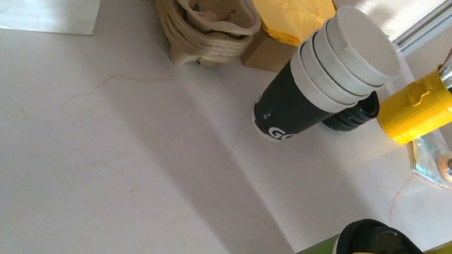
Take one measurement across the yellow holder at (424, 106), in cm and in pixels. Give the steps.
Physical size ≈ 8.5 cm
Opposite edges: (406, 87), (430, 131)
Size in the image = sqrt((430 - 406)^2 + (131 - 87)^2) = 50 px
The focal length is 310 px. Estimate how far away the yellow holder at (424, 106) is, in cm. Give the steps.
Depth = focal length * physical size / size in the image = 310 * 8.5 / 50 = 52.7 cm
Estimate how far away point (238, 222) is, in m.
0.330
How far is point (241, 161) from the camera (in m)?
0.368
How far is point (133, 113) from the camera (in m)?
0.327
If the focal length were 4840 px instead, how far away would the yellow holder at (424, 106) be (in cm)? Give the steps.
Depth = focal length * physical size / size in the image = 4840 * 8.5 / 50 = 822.8 cm
